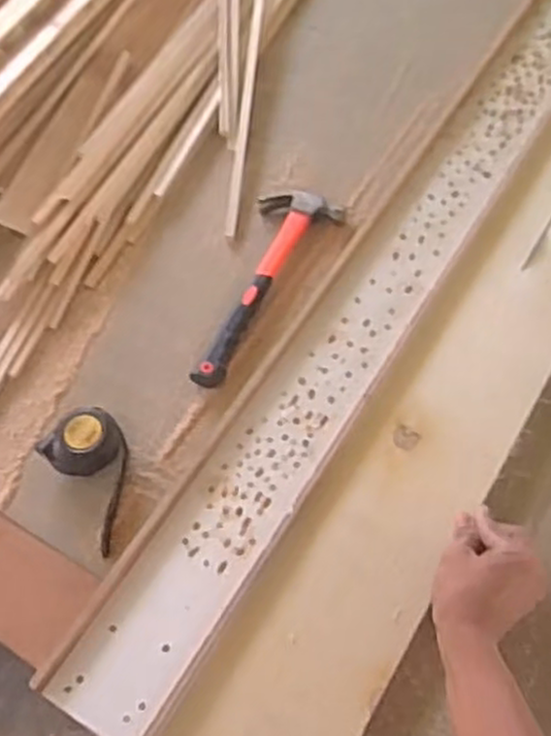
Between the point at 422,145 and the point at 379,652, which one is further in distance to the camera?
the point at 422,145

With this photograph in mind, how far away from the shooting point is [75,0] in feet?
3.17

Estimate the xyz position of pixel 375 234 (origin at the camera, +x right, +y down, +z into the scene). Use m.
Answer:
(0.109, -0.144, 0.823)

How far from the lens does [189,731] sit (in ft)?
1.93

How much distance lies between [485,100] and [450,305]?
0.985 ft

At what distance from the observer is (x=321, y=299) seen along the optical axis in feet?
2.57

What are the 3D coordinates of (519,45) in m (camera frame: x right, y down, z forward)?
(0.303, -0.399, 0.948)

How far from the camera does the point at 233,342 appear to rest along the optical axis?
2.552ft

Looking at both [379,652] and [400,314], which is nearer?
[379,652]

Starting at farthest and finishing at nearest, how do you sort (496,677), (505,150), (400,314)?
(505,150) > (400,314) > (496,677)

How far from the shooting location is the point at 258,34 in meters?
0.99

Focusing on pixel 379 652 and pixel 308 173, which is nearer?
pixel 379 652

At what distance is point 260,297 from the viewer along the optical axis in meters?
0.81

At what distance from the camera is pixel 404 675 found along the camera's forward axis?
613 millimetres

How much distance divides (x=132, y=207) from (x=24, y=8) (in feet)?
0.98

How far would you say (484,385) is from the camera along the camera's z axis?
0.73 meters

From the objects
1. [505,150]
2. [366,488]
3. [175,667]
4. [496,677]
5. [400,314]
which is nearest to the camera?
[496,677]

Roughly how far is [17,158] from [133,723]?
2.060ft

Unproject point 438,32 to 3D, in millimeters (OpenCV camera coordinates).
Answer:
(209, -427, 980)

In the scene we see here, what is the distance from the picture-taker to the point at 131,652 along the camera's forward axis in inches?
24.67

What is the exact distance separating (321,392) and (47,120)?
47.5cm

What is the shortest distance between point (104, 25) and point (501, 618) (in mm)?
828

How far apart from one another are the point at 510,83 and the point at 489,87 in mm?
26
